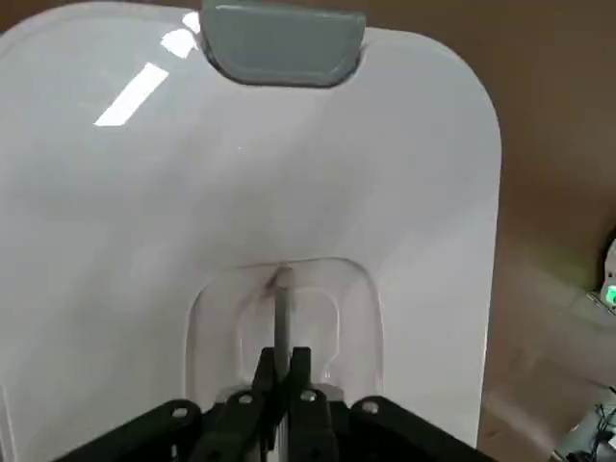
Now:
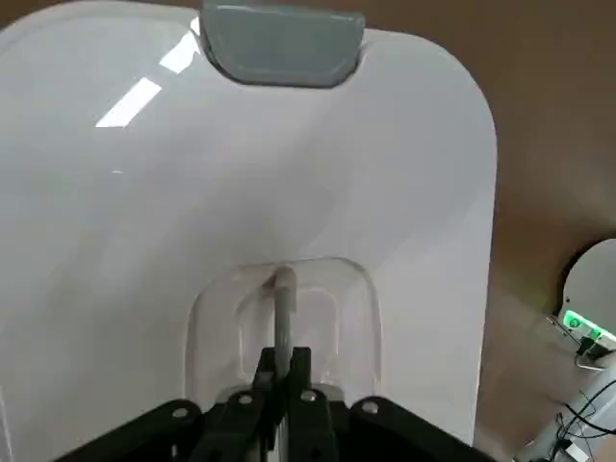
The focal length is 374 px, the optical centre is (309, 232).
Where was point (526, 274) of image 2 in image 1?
[562, 250]
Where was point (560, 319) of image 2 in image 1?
[602, 296]
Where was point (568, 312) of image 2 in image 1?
[611, 288]
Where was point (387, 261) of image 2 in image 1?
[428, 210]
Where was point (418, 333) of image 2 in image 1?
[463, 288]
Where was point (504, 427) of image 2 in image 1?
[546, 413]
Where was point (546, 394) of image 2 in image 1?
[589, 376]
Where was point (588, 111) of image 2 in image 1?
out of view
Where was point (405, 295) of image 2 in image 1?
[448, 247]
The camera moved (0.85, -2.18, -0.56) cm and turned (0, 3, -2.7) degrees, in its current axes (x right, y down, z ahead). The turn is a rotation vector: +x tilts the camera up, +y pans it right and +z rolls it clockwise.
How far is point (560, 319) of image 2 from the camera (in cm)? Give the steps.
Same point in image 1: (602, 296)
Lens distortion: small
Corrected for the turn = (602, 296) rotated by (0, -3, 2.7) degrees = (568, 306)
Disparity in y = 306 - 319 = -13 px
Pixels from centre = 306 - 232 = 74 px
Depth = (focal length * move down - pixels from centre * move ahead) / disparity = (374 * (-2.18) - 74 * (-0.56)) / (-13) = (-815.32 - (-41.44)) / (-13) = -773.88 / (-13) = 59.5 cm
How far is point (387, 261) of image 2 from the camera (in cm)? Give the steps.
Same point in image 1: (428, 210)
Lens distortion: small
Corrected for the turn = (428, 210) rotated by (0, -3, 2.7) degrees = (408, 215)
Disparity in y = 215 - 261 = -46 px
Pixels from centre = 215 - 232 = -17 px
Depth = (focal length * move down - pixels from centre * move ahead) / disparity = (374 * (-2.18) - (-17) * (-0.56)) / (-46) = (-815.32 - 9.52) / (-46) = -824.84 / (-46) = 17.9 cm
